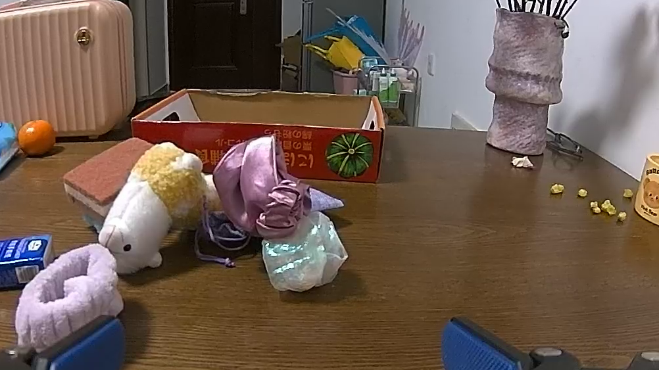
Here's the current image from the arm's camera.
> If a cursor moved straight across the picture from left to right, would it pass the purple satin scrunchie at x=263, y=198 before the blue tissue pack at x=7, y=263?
No.
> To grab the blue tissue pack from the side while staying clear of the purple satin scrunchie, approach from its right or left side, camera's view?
Left.
